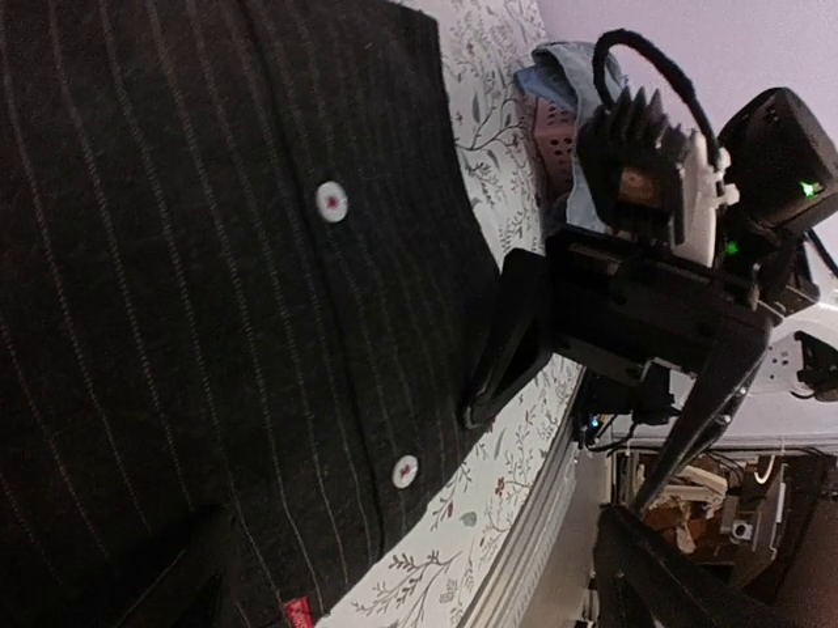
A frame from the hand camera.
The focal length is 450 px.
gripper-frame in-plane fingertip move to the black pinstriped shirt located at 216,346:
4 centimetres to the left, 4 centimetres up.
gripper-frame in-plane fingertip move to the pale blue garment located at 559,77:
14 centimetres to the right, 13 centimetres up.
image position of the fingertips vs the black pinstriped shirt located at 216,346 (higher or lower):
Lower.
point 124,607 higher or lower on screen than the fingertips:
Lower.
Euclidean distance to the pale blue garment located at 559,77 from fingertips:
44 centimetres.
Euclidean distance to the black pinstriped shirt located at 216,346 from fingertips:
6 centimetres.
